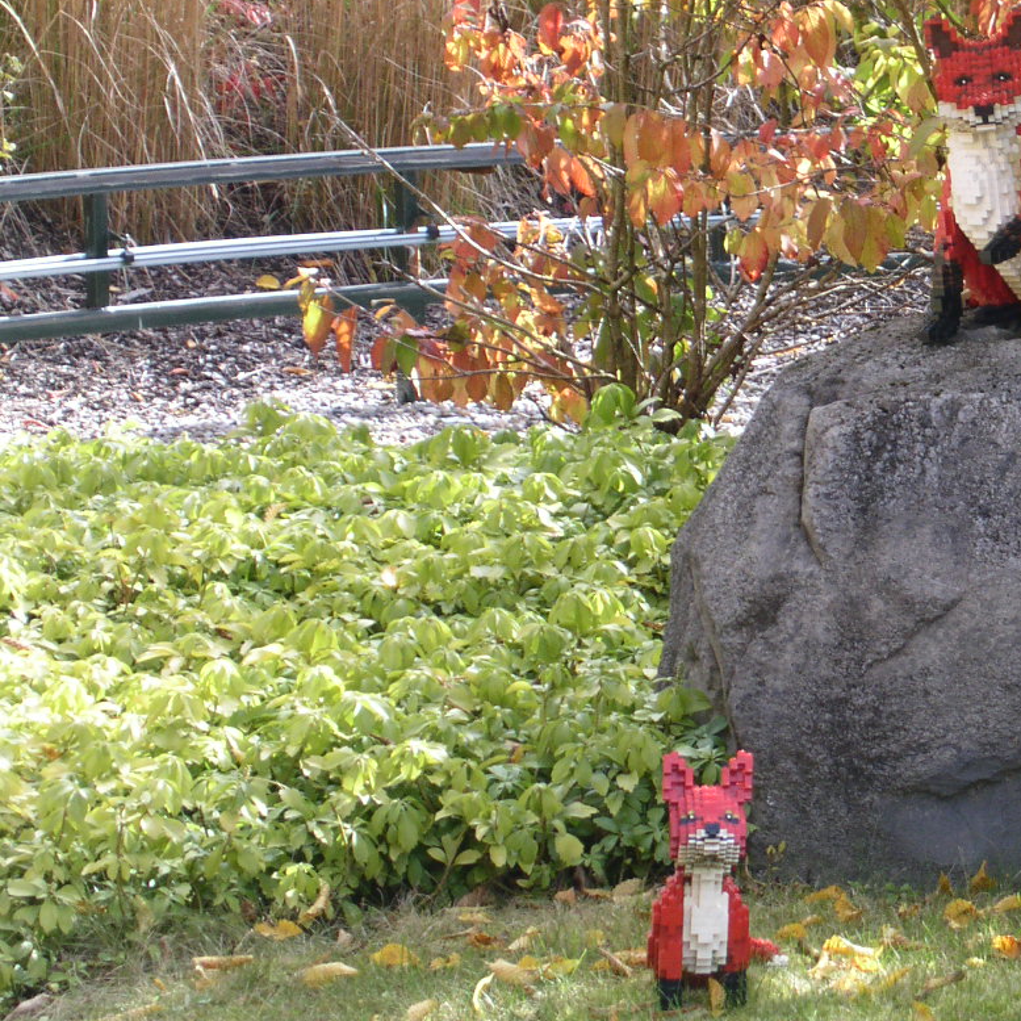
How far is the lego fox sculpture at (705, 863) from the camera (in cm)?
728.0
